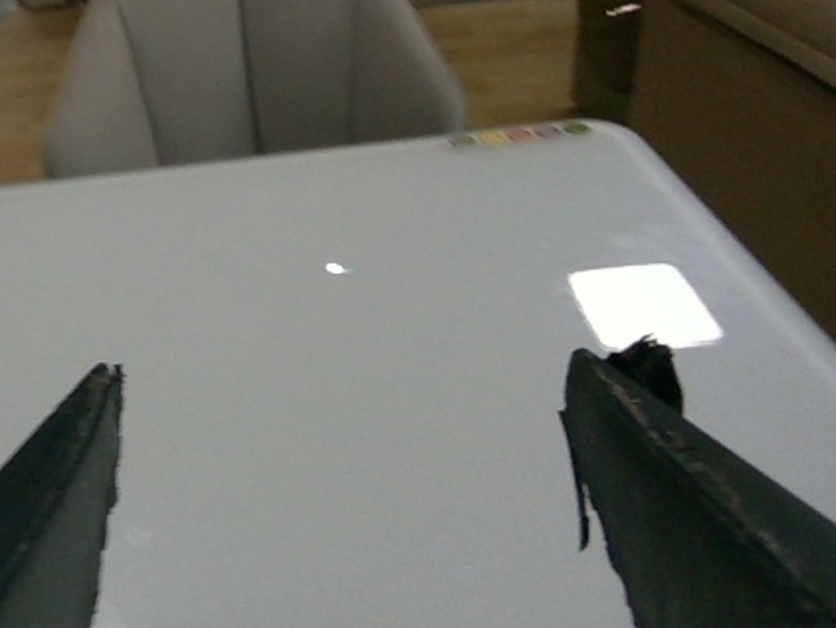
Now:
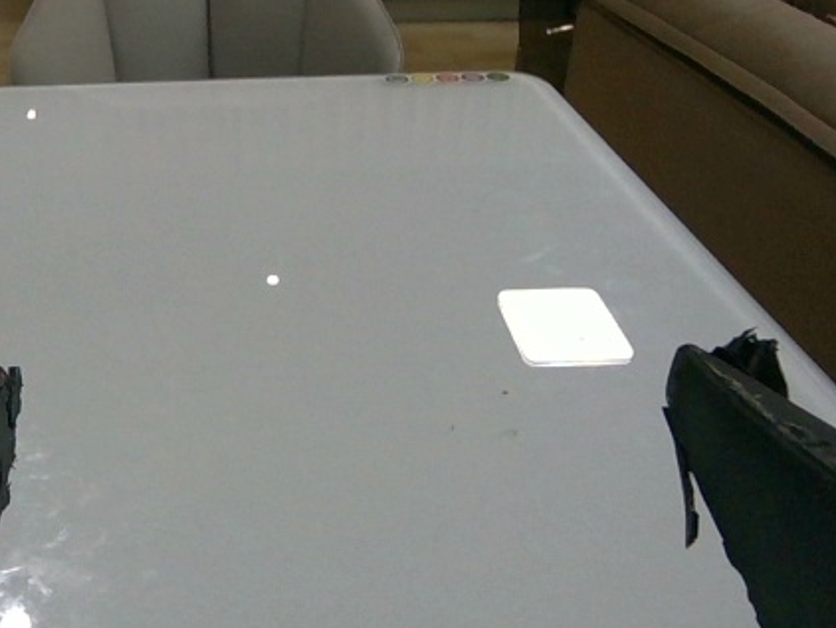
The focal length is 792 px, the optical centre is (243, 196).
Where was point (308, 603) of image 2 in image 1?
out of view
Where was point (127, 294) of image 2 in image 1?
[185, 467]
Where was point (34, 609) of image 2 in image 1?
out of view
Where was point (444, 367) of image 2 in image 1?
[555, 563]
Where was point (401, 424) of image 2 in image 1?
out of view
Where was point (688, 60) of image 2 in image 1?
[780, 56]
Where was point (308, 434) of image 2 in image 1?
out of view
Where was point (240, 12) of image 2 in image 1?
[282, 66]
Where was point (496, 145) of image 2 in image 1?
[581, 223]
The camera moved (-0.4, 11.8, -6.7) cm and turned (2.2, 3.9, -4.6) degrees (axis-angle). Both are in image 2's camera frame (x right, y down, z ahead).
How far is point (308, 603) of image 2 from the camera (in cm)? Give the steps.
Same point in image 1: out of view, so can't triangulate
Estimated depth ≈ 35.9 cm
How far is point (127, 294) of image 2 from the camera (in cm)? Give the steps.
Same point in image 1: (185, 467)
Lens distortion: small
Without the rotation = (185, 467) rotated by (-2.2, -3.9, 4.6) degrees = (106, 496)
Disparity in y = 496 − 294 = 202 px
Pixels from centre = 496 − 196 = 300 px
Depth = (focal length × move down − pixels from centre × move ahead) ÷ disparity = (792 × 11.8 − 300 × (-6.7)) ÷ 202 = (9345.6 − (-2010)) ÷ 202 = 11355.6 ÷ 202 = 56.2 cm
